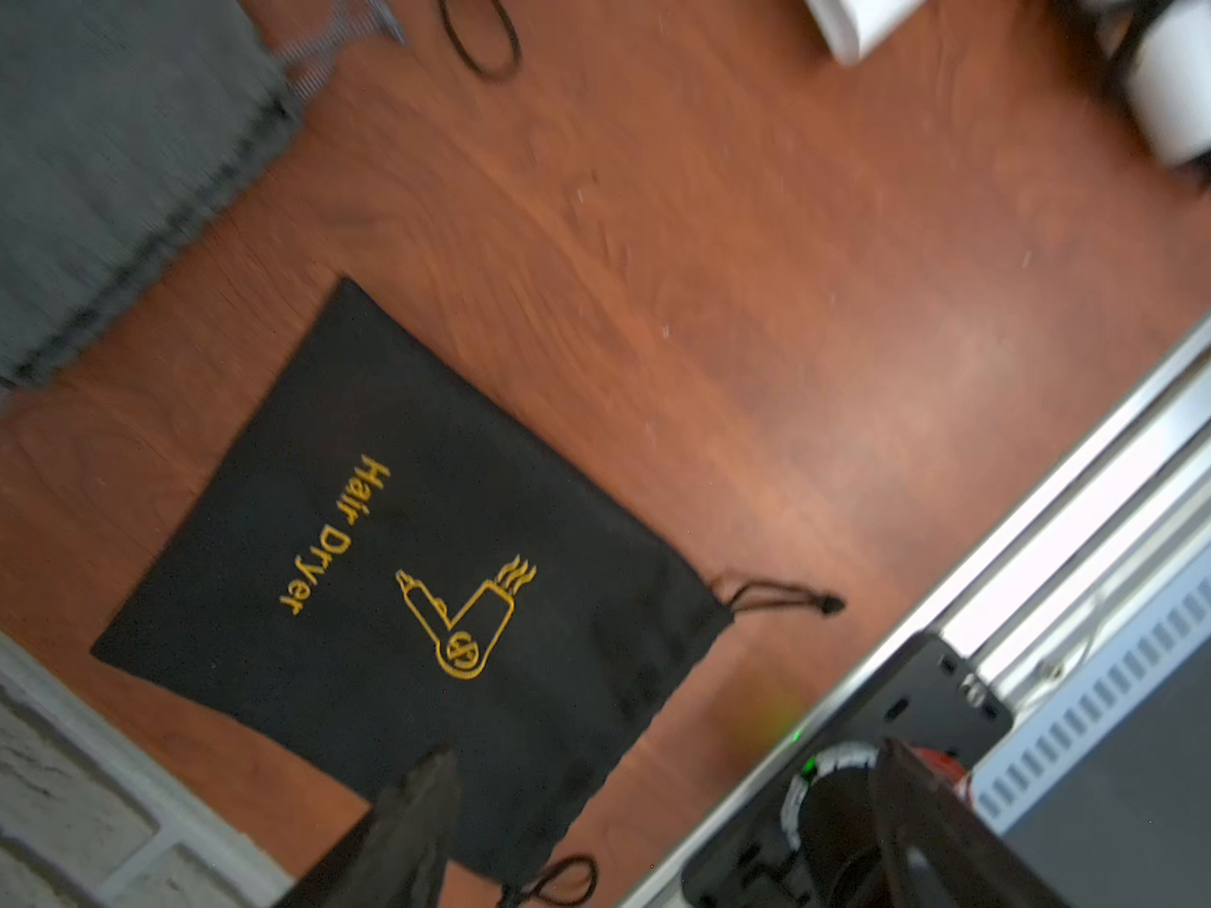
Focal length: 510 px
Input: What would you say the width of the black pouch is?
Output: 25 centimetres.
